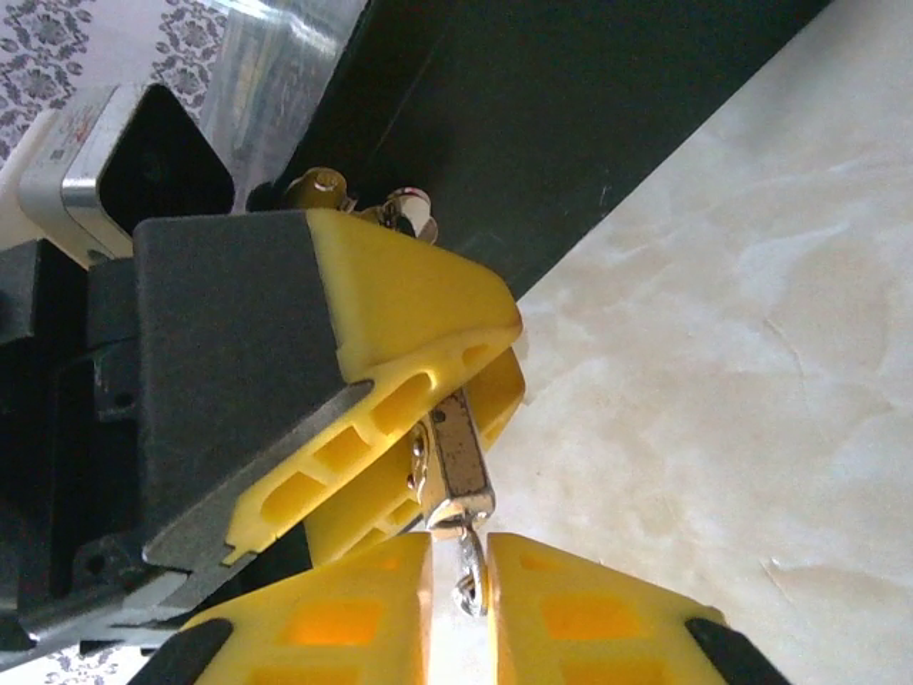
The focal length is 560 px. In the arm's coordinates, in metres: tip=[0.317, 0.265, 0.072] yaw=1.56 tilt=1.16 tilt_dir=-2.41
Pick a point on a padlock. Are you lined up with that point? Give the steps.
Padlock: pixel (457, 457)
Going straight down, the gripper lands at: (688, 540)
Gap right in the picture ≈ 0.001 m
Gap up in the picture ≈ 0.016 m
Picture right, in the arm's axes = (cos(yaw), sin(yaw)) = (cos(1.56), sin(1.56)) = (0.011, 1.000)
Picture up, in the arm's axes = (-sin(yaw), cos(yaw)) = (-1.000, 0.011)
Move = gap right * picture right + gap up * picture up = 0.001 * (0.011, 1.000) + 0.016 * (-1.000, 0.011) = (-0.016, 0.001) m
Target = tip + move = (0.317, 0.265) + (-0.016, 0.001) = (0.301, 0.266) m
Length of the move = sqrt((-0.016)^2 + 0.001^2) = 0.016 m
Lined up (within 0.02 m)? 0.016 < 0.02, so yes
